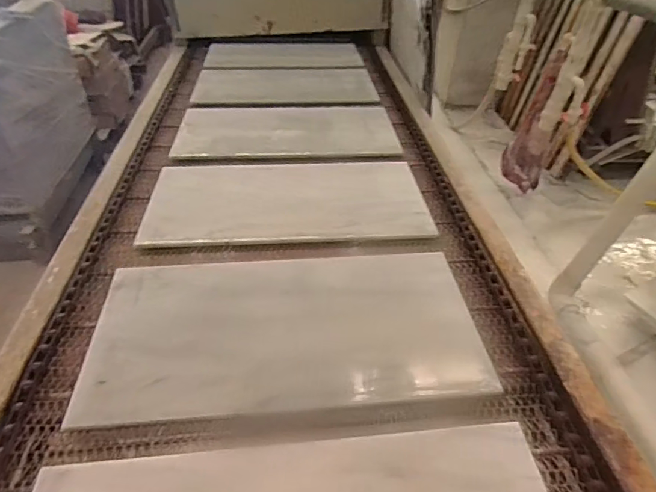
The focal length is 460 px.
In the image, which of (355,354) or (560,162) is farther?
(560,162)

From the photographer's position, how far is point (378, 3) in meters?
1.706

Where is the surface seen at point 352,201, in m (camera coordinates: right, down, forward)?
(0.051, -0.094, 0.959)

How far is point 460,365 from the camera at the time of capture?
2.344ft

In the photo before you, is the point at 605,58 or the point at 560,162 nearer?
the point at 605,58

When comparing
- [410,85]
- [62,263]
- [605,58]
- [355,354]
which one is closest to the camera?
[355,354]

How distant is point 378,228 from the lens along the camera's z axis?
93.1 cm

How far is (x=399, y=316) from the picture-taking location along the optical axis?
78.8 cm

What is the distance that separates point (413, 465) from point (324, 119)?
974mm

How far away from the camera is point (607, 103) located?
7.022 ft

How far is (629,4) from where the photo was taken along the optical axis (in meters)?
1.462

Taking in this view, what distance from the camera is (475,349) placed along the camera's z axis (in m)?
0.733

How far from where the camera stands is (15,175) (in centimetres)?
155.3

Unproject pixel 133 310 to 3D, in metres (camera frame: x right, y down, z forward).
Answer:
(-0.305, 0.101, 0.721)

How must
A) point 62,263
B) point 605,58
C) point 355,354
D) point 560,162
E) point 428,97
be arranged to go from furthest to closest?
point 560,162, point 605,58, point 428,97, point 62,263, point 355,354

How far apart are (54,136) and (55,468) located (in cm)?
155.2

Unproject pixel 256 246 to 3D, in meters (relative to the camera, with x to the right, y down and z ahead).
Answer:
(-0.137, 0.001, 0.883)

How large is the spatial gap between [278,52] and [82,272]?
1226 millimetres

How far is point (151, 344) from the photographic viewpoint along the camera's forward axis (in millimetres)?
689

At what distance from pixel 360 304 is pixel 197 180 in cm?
41.6

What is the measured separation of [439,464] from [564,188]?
1994 mm

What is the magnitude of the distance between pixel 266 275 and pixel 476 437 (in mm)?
422

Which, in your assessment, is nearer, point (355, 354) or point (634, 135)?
point (355, 354)
